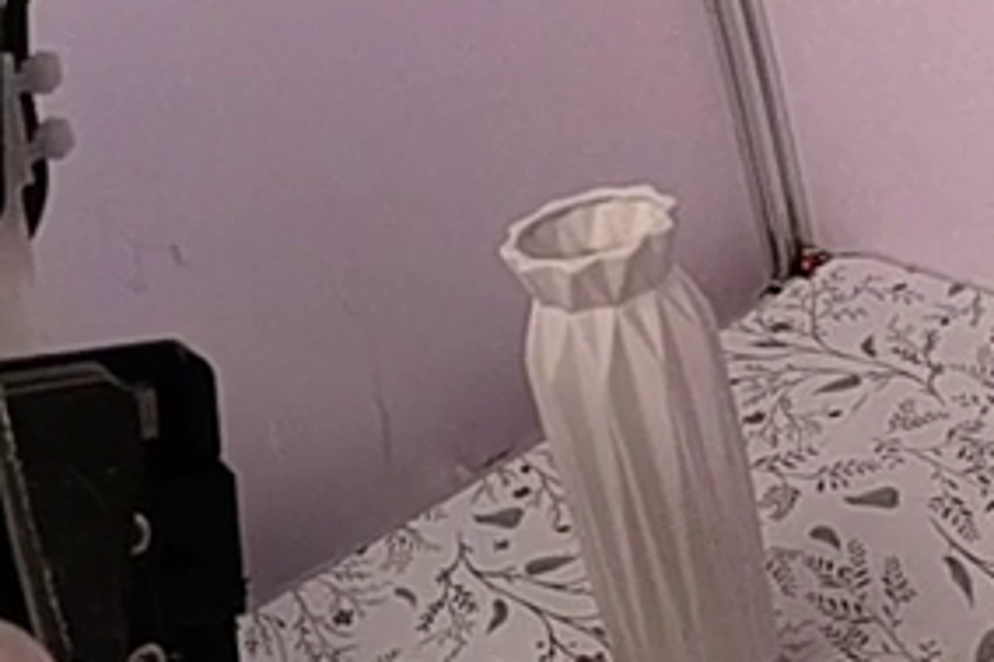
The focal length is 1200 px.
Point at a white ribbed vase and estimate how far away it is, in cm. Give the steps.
Pixel: (638, 436)
Endpoints: (560, 477), (740, 432)
Span in pixels = sqrt((740 - 560)**2 + (477 - 432)**2) = 186 px
Real span ~ 7.6 cm
Distance = focal length * real span / span in pixels = 1200 * 7.6 / 186 = 49.0 cm
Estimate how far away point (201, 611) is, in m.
0.198
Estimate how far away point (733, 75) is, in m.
0.837
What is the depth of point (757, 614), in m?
0.506
